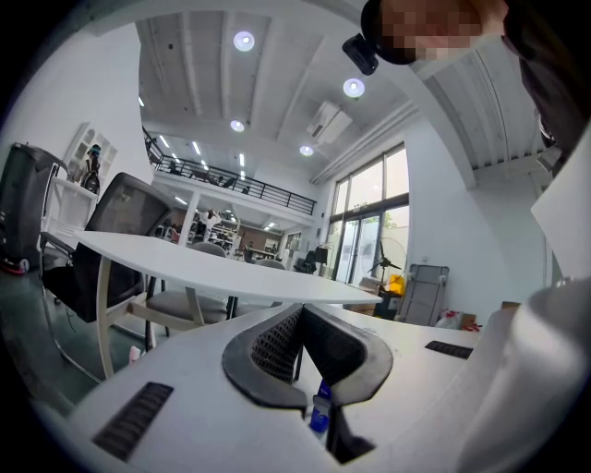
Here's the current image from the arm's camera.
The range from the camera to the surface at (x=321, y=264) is 471 cm.
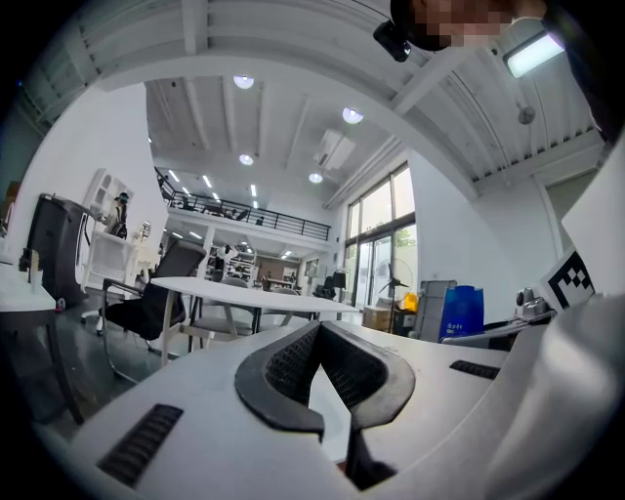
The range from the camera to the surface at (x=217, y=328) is 80 cm.
